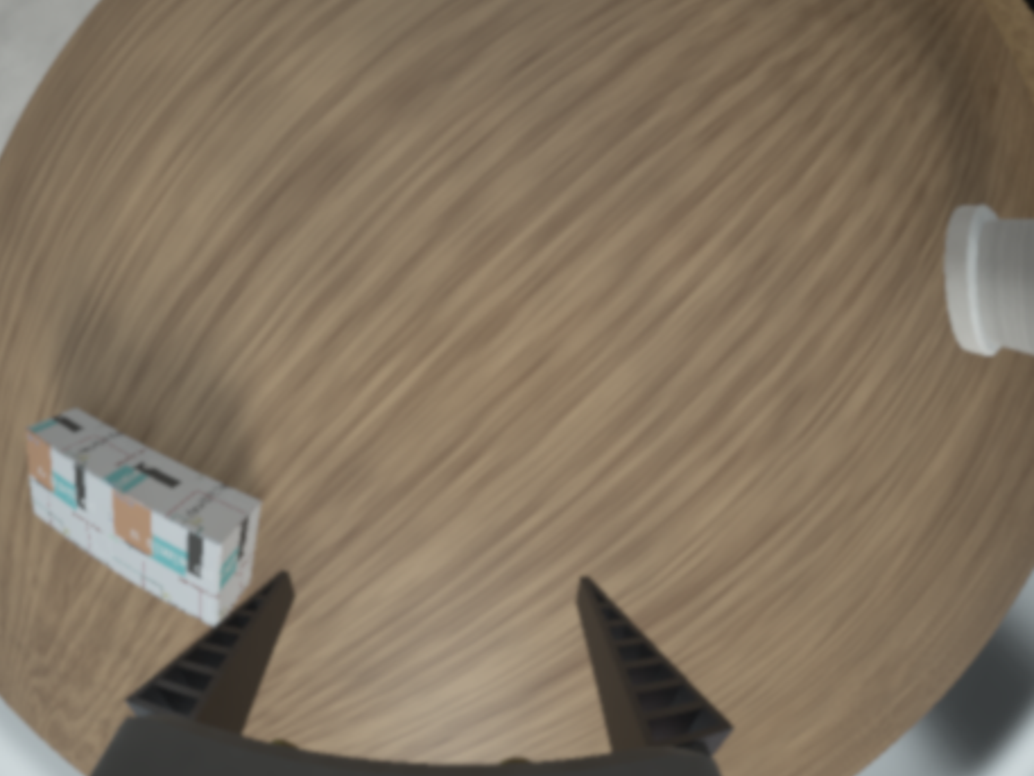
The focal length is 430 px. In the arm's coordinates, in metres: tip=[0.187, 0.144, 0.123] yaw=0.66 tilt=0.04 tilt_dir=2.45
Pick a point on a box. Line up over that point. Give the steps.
Box: pixel (143, 514)
Spot straight below the gripper: (440, 520)
Offset right in the image ≈ -0.106 m
Offset up in the image ≈ 0.014 m
Image right, in the arm's axes = (cos(yaw), sin(yaw)) = (cos(0.66), sin(0.66)) = (0.790, 0.613)
Image up, in the arm's axes = (-sin(yaw), cos(yaw)) = (-0.613, 0.790)
Move = offset right × image right + offset up × image up = -0.106 × (0.790, 0.613) + 0.014 × (-0.613, 0.790) = (-0.092, -0.054) m
New position = tip + move = (0.187, 0.144) + (-0.092, -0.054) = (0.095, 0.090) m
Length of the move = √((-0.092)² + (-0.054)²) = 0.107 m
Lined up before moving (within 0.02 m)? 0.107 ≥ 0.02, so no
